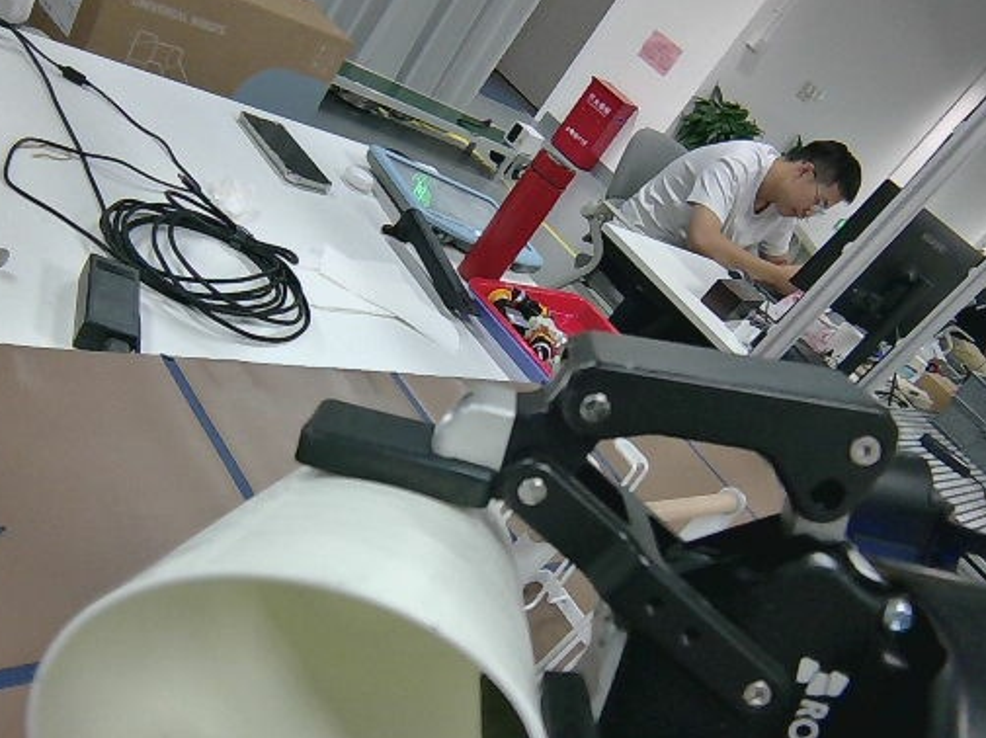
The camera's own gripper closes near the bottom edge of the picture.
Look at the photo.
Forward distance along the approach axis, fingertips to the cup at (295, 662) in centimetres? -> 3.7
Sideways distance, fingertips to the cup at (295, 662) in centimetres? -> 5.2 left
